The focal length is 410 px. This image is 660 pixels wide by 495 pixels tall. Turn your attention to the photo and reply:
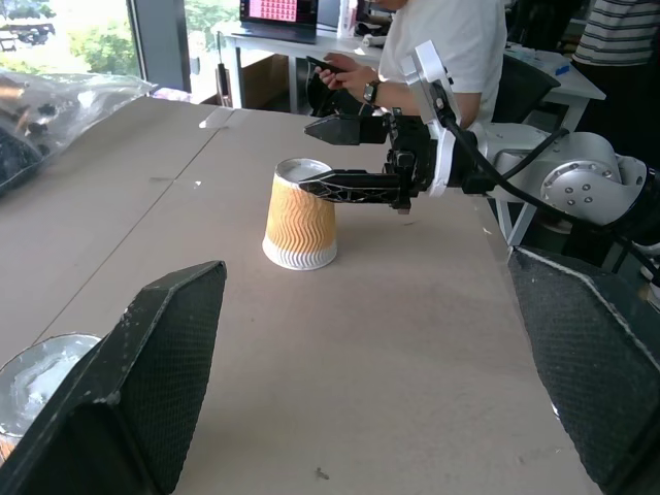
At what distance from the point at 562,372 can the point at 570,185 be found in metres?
0.256

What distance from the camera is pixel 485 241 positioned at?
1.469ft

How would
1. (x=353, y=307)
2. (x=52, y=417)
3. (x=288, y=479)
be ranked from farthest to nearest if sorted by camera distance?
1. (x=353, y=307)
2. (x=288, y=479)
3. (x=52, y=417)

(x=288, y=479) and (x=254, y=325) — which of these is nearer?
(x=288, y=479)

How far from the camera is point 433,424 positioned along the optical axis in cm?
26.9

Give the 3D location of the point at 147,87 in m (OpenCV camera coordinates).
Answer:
(-0.303, -0.273, 0.661)

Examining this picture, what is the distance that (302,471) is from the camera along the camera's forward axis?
9.22 inches

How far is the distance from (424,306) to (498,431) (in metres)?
0.118

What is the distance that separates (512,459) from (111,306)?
311 mm

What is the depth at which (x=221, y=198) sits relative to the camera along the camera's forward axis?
46.2cm

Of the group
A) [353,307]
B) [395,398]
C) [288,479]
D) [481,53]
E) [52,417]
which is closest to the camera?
[52,417]

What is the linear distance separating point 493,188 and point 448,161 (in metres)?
0.045

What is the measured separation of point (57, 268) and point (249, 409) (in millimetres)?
224

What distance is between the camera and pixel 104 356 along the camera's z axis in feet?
0.204

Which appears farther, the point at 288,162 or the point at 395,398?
the point at 288,162

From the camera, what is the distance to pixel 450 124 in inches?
11.02

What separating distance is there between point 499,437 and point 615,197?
0.189m

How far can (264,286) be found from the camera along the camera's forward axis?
35.6 centimetres

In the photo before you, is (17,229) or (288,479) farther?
(17,229)

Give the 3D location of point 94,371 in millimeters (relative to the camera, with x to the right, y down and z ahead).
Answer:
(-36, 18, 60)

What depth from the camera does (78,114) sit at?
554mm

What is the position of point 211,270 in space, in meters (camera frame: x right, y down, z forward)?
(-0.027, 0.004, 0.093)

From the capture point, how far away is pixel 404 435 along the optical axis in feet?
0.856
